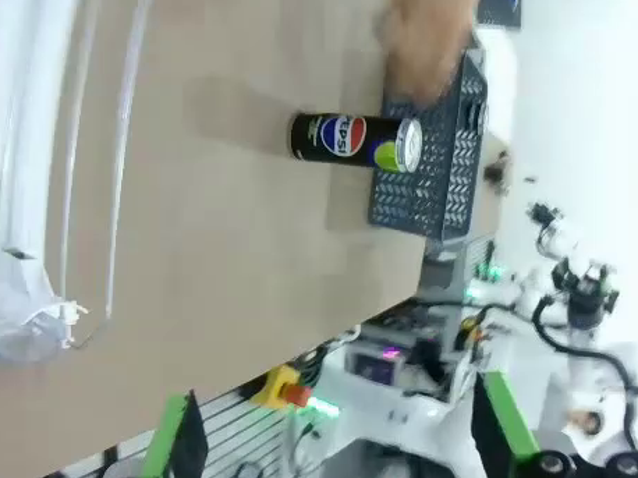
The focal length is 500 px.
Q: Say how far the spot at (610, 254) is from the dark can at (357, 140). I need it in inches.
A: ~164 in
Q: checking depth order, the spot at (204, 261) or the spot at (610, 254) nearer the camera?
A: The spot at (204, 261)
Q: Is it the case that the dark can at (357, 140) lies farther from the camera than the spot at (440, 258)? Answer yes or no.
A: No
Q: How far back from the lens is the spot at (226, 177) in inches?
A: ~18 in
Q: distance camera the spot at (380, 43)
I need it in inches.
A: ~29 in
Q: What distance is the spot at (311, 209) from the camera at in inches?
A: ~25 in
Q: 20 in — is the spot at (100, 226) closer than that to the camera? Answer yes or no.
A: Yes
